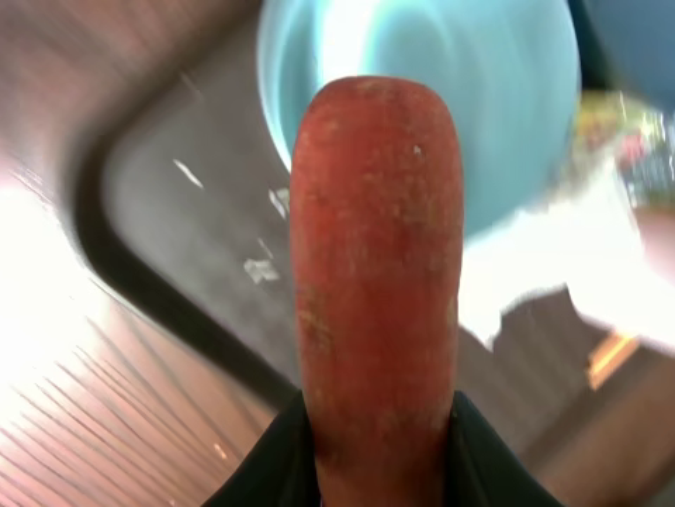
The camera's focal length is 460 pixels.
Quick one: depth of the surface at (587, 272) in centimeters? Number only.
23.7
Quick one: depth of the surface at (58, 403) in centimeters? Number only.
21.1
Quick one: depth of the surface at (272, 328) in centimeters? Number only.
22.1
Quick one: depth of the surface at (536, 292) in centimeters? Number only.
24.7
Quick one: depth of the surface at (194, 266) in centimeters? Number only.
20.5
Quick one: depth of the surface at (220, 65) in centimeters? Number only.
18.6
